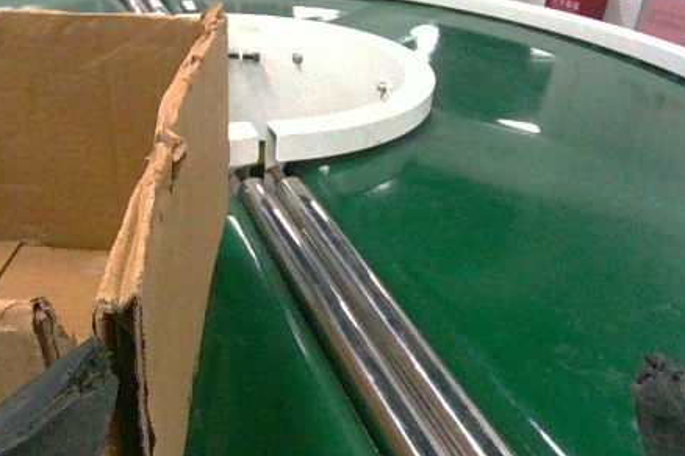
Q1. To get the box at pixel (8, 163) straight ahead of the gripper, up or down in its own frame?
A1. Down.

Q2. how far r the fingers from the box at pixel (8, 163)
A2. 43.5 cm.

